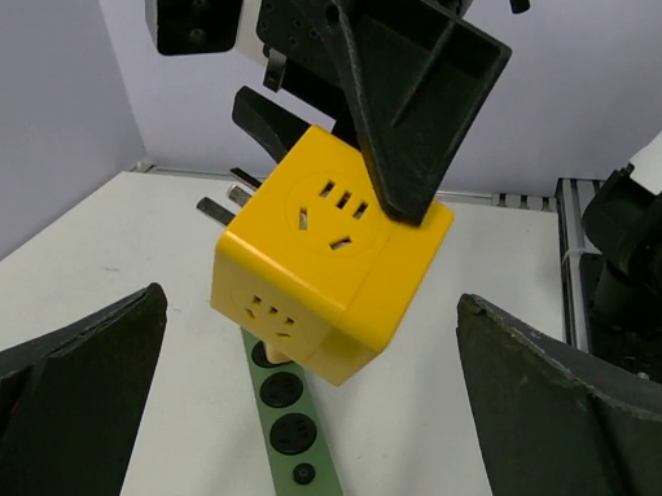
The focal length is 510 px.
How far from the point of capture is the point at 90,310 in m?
0.57

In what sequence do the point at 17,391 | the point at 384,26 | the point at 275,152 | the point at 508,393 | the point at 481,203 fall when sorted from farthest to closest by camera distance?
the point at 481,203, the point at 275,152, the point at 384,26, the point at 508,393, the point at 17,391

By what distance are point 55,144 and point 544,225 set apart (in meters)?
0.69

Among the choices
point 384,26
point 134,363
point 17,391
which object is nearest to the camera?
point 17,391

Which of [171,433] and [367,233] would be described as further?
[171,433]

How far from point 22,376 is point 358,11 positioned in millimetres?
159

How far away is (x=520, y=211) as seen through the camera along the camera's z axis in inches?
26.51

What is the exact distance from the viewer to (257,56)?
0.26 meters

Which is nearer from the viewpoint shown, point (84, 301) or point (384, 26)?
point (384, 26)

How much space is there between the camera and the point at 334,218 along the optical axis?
157 millimetres

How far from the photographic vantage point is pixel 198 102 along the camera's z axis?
2.749 feet

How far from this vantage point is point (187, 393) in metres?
0.47

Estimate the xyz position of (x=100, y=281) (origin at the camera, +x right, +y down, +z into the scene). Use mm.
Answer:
(-282, 41, 616)

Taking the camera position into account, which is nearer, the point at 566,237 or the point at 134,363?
the point at 134,363

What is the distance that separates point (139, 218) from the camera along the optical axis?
73.1cm

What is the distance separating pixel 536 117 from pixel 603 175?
0.425 feet

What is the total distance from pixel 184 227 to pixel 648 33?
2.071 feet

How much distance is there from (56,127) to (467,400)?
666 millimetres

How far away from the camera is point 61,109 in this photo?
73.0 centimetres

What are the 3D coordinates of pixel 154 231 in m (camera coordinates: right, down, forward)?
(-0.243, -0.023, 0.698)

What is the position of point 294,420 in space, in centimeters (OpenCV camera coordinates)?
(-2.9, 13.6, 40.1)

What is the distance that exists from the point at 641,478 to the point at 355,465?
1.207 ft

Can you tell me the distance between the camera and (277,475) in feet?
1.21
